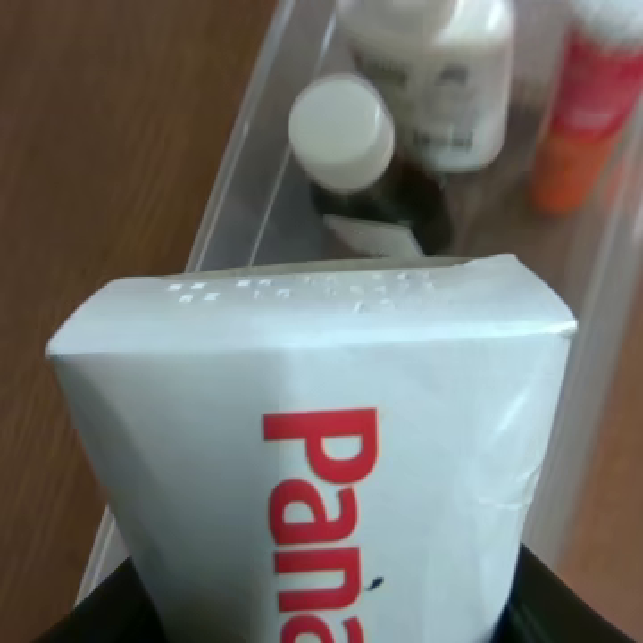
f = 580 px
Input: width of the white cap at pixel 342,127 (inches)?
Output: The white cap at pixel 342,127: about 1.2 inches.
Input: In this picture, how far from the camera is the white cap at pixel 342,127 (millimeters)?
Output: The depth is 169 millimeters.
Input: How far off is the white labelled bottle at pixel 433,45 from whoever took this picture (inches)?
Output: Roughly 7.5 inches from the viewpoint.
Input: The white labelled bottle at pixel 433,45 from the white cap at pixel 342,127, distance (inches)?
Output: Just about 2.0 inches.
